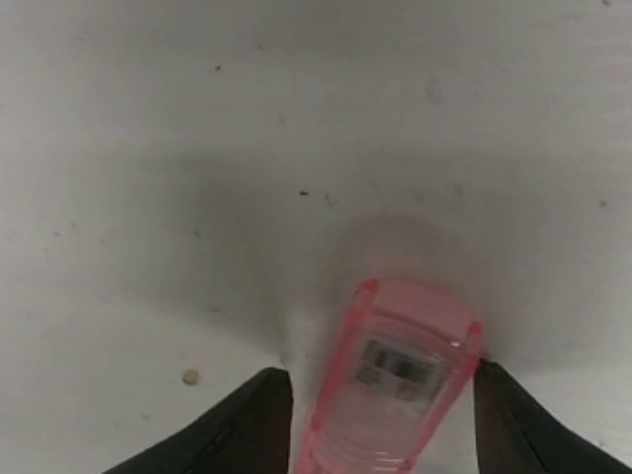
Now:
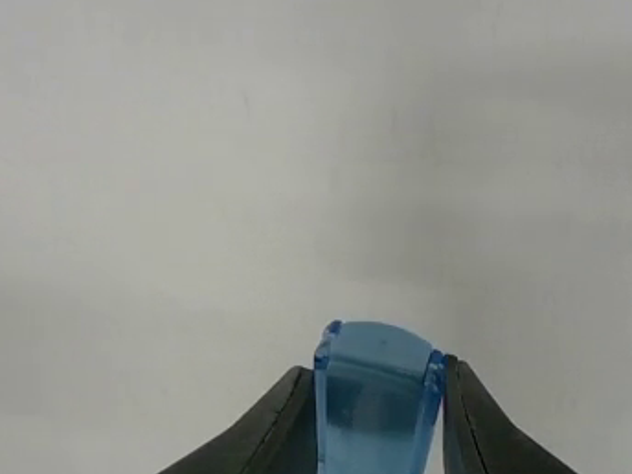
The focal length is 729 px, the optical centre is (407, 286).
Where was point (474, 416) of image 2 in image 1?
on the gripper
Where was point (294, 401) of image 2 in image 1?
on the gripper
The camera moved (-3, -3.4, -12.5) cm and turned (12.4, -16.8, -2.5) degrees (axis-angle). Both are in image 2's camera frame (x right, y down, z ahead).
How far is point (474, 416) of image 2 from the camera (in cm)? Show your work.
In image 1: it moves with the camera, so can't triangulate
Depth ≈ 11.1 cm
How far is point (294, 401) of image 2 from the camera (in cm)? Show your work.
In image 1: it moves with the camera, so can't triangulate
Depth ≈ 11.9 cm
